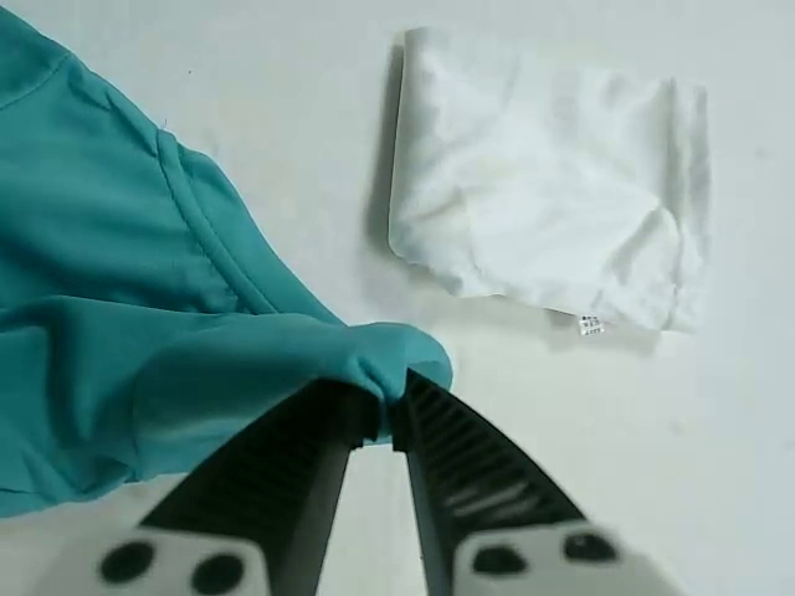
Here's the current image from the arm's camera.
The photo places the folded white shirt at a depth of 252 mm.
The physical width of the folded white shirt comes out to 155 mm.
